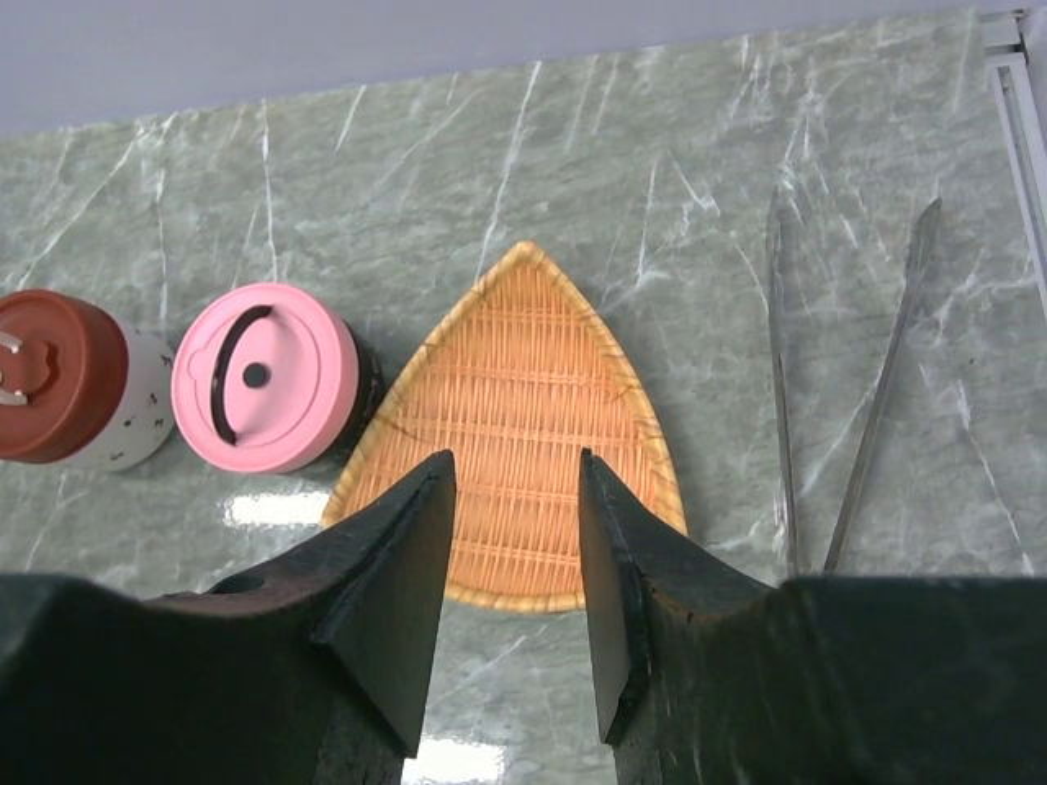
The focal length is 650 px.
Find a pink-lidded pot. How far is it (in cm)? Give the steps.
Location: (278, 388)
Opposite edges: (200, 455), (338, 318)
Apparent size = sqrt((338 - 200)**2 + (455 - 318)**2) = 194 px
True size ~ 12.3 cm
Distance = focal length * true size / apparent size = 650 * 12.3 / 194 = 41.2 cm
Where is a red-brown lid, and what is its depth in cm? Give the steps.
Location: (67, 363)
Opposite edges: (63, 295), (63, 457)
Apparent size = 457 - 295 = 162 px
True size ~ 10.6 cm
Distance = focal length * true size / apparent size = 650 * 10.6 / 162 = 42.5 cm
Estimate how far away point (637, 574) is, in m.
0.080
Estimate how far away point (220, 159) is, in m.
0.545
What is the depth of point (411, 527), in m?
0.104
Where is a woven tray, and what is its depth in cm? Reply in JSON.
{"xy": [521, 380], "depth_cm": 43.8}
